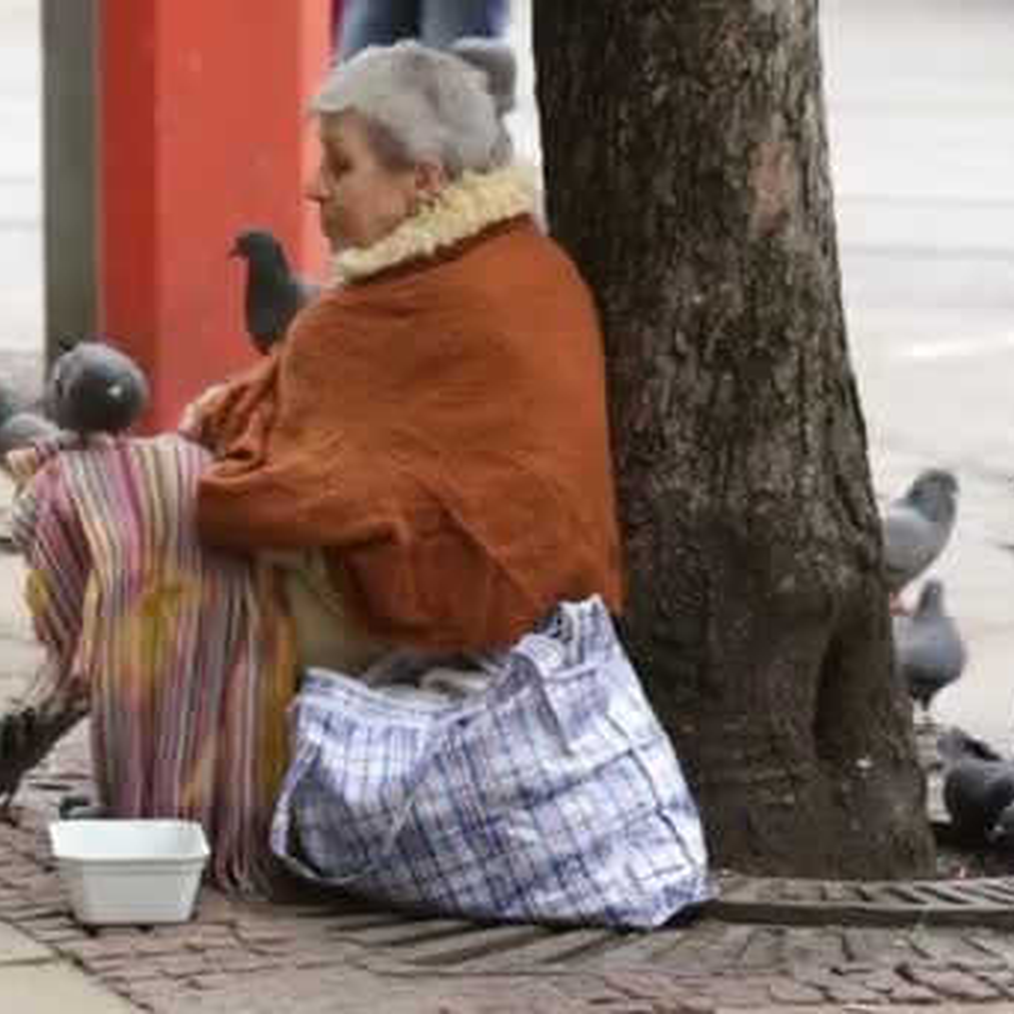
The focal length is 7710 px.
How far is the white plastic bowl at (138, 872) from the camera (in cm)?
1268.1
